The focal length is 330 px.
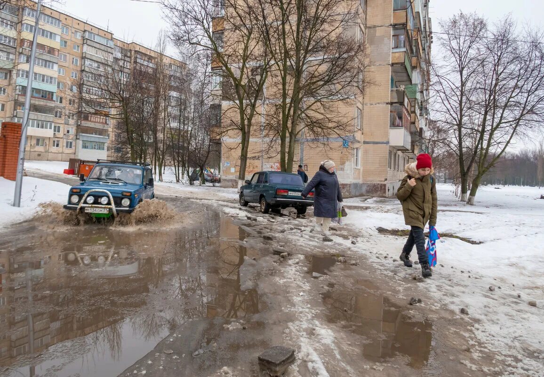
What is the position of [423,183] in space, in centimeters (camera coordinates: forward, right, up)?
(584, 265, 9)

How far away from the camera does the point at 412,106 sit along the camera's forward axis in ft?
120

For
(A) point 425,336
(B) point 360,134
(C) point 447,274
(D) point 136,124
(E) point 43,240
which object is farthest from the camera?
(D) point 136,124

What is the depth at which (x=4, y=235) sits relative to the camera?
304 inches

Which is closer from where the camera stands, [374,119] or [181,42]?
[181,42]

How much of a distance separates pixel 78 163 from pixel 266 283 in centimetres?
3620

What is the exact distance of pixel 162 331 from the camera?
333 centimetres

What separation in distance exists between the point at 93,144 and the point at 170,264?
211 feet

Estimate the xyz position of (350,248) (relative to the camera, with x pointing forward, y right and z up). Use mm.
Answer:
(7613, 1785, -1372)

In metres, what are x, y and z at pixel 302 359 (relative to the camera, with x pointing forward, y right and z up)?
(2.89, 0.26, -1.48)

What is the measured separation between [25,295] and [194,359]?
2666 mm

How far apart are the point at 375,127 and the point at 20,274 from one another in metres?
26.8

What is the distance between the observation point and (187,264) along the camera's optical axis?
570cm

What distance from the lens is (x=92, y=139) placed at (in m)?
60.7

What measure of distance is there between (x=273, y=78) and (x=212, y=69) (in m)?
4.93

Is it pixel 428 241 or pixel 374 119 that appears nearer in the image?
pixel 428 241

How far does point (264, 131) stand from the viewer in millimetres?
28609

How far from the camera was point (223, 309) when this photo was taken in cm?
390

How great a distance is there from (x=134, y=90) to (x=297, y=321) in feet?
100

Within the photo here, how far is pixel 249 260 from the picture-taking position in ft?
20.4

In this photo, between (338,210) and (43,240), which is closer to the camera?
(43,240)

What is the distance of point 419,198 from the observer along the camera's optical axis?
5824 mm

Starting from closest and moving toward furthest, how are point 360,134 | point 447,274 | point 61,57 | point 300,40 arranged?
point 447,274 < point 300,40 < point 360,134 < point 61,57
